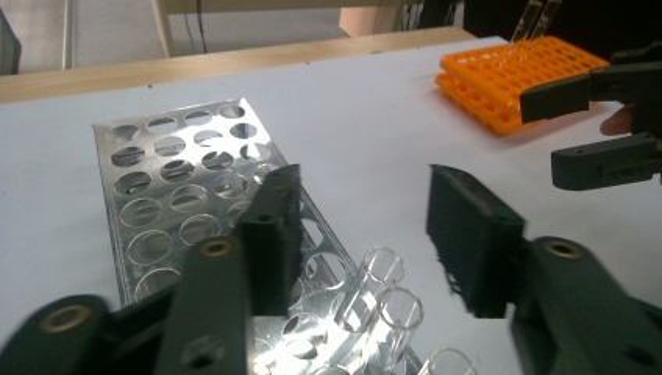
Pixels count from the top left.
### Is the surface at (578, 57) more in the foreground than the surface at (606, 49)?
Yes

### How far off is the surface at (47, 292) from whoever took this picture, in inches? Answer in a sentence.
I'd estimate 8.3 in.

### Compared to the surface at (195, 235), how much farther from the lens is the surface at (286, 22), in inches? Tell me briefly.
Around 82.3 in, I think.

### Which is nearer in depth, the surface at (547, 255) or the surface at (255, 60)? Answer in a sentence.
The closer one is the surface at (547, 255).

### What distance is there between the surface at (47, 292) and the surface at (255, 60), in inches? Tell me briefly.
~15.1 in

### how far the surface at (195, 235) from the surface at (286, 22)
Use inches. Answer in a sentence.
I get 94.0 in.

